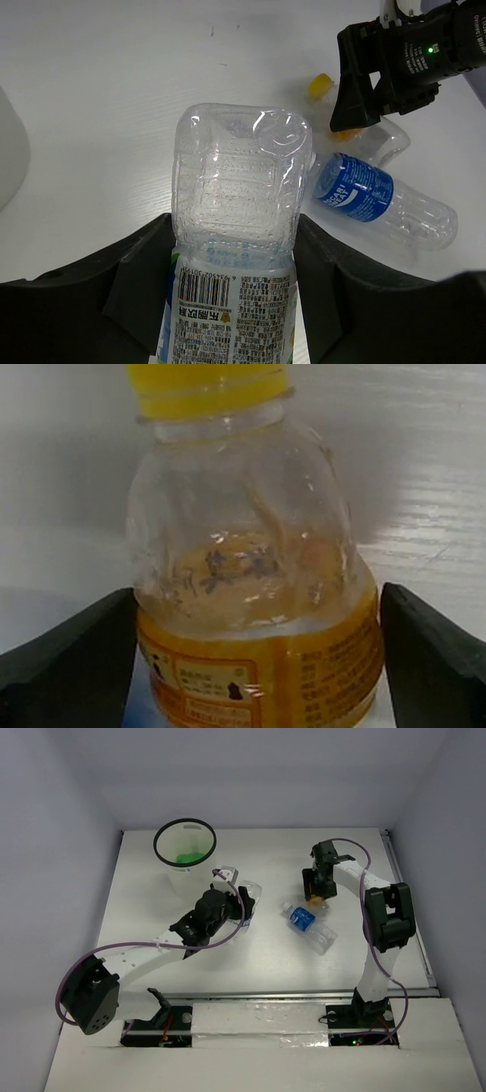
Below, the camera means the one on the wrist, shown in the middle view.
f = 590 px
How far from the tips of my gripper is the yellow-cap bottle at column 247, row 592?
The fingertips are 32mm from the yellow-cap bottle at column 247, row 592.

